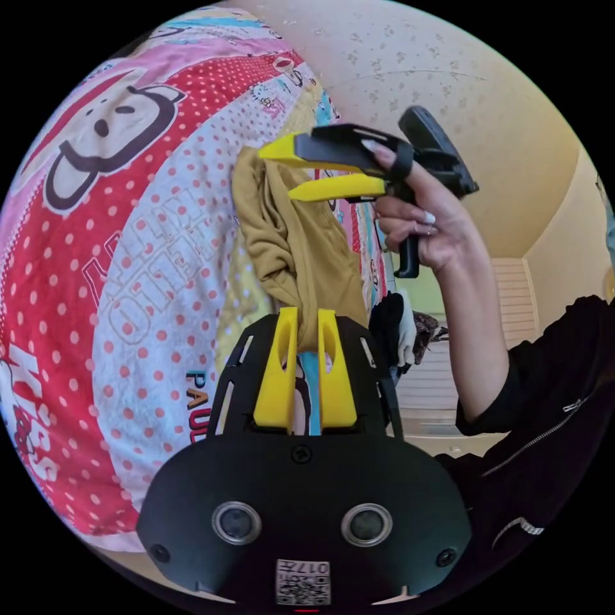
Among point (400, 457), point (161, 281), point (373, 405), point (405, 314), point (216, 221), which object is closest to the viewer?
point (400, 457)

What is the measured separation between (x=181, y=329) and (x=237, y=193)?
16.7 centimetres

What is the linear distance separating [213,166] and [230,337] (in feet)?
0.671

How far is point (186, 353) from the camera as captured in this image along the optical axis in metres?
0.138

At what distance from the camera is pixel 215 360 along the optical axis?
0.545 ft

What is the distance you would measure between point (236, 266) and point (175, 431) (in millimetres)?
183

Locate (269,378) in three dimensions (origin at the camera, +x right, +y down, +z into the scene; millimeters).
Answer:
(-19, 29, 76)

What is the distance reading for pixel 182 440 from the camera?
115 mm

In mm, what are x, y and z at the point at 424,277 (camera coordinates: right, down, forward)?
(1362, -436, 1908)

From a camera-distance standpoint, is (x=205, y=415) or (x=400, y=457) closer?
(x=400, y=457)

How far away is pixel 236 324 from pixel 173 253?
10.2 cm

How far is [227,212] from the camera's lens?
17.8cm

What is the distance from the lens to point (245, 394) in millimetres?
69

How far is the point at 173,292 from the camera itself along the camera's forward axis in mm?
128

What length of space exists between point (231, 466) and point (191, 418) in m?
0.136

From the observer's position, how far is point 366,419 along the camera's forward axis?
61 millimetres

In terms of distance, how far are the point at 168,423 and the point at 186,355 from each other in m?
0.066

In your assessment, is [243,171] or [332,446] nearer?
[332,446]

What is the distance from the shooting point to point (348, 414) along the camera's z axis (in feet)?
0.209

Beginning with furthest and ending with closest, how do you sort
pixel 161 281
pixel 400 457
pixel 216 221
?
pixel 216 221
pixel 161 281
pixel 400 457

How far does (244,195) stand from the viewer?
0.598 ft

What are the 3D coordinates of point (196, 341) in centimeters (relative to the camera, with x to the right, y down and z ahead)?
(-10.9, 2.6, 14.9)
